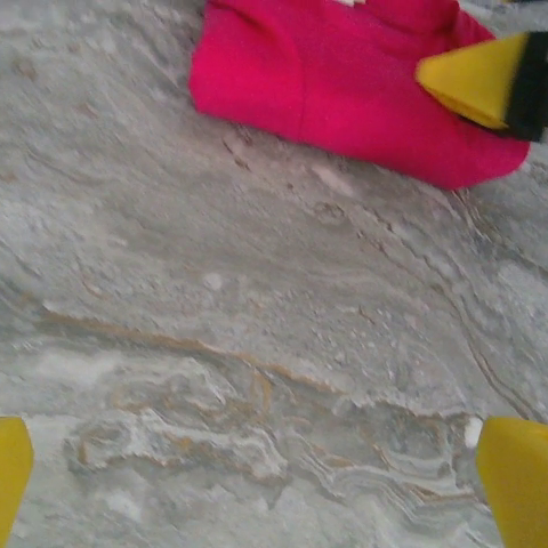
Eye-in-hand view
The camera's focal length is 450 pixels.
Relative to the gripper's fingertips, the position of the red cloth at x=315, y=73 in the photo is higher.
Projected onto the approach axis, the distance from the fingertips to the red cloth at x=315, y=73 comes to 21.7 centimetres.
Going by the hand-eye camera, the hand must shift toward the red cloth up.
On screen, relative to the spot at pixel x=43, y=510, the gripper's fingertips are higher.
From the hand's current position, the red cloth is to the right.
